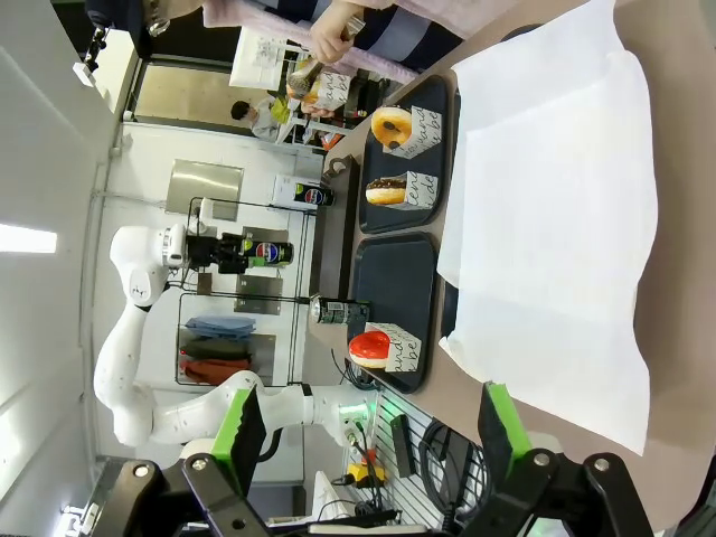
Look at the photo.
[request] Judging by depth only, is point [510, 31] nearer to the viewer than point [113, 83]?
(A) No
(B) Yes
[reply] B
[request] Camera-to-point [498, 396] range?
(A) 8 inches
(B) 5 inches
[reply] B
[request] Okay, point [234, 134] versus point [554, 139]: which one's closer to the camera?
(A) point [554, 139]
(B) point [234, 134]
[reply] A
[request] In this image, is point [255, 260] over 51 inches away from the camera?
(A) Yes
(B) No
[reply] B
